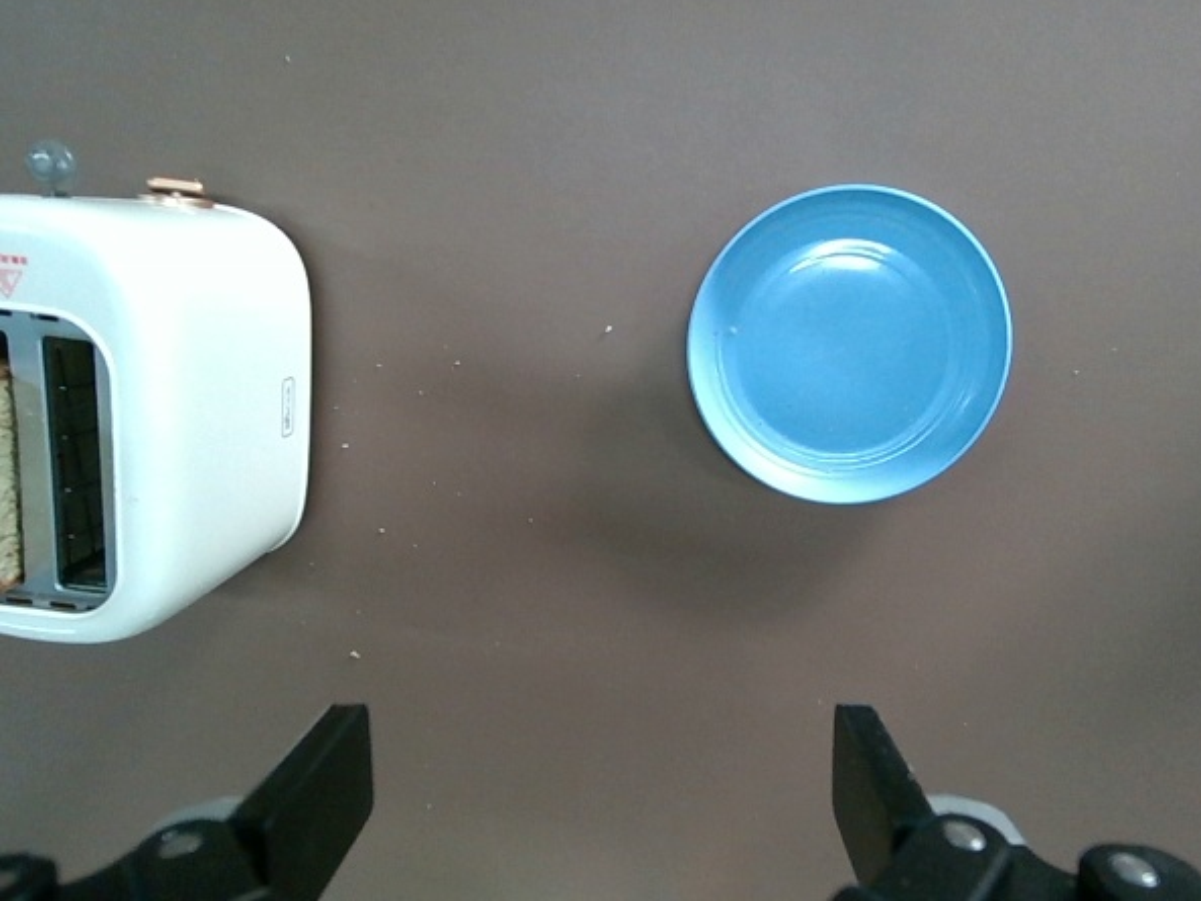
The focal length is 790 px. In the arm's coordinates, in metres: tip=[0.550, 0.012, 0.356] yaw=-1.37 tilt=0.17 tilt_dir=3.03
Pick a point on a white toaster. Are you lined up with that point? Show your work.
White toaster: at (163, 448)
Where the gripper would land: (669, 379)
Gap right in the picture ≈ -0.240 m
Gap up in the picture ≈ -0.001 m
Picture right, in the arm's axes = (cos(yaw), sin(yaw)) = (cos(-1.37), sin(-1.37)) = (0.199, -0.980)
Picture up, in the arm's axes = (-sin(yaw), cos(yaw)) = (0.980, 0.199)
Move = gap right × picture right + gap up × picture up = -0.240 × (0.199, -0.980) + (-0.001) × (0.980, 0.199) = (-0.049, 0.235) m
New position = tip + move = (0.550, 0.012) + (-0.049, 0.235) = (0.501, 0.247) m
Distance to move = √((-0.049)² + 0.235²) = 0.240 m
Lined up (within 0.02 m)? 0.240 ≥ 0.02, so no
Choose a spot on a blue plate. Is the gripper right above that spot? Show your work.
Blue plate: at (851, 347)
Where the gripper would land: (669, 379)
Gap right in the picture ≈ 0.118 m
Gap up in the picture ≈ 0.021 m
Picture right, in the arm's axes = (cos(yaw), sin(yaw)) = (cos(-1.37), sin(-1.37)) = (0.199, -0.980)
Picture up, in the arm's axes = (-sin(yaw), cos(yaw)) = (0.980, 0.199)
Move = gap right × picture right + gap up × picture up = 0.118 × (0.199, -0.980) + 0.021 × (0.980, 0.199) = (0.044, -0.111) m
New position = tip + move = (0.550, 0.012) + (0.044, -0.111) = (0.594, -0.099) m
Distance to move = √(0.044² + (-0.111)²) = 0.119 m
Lined up (within 0.02 m)? 0.119 ≥ 0.02, so no
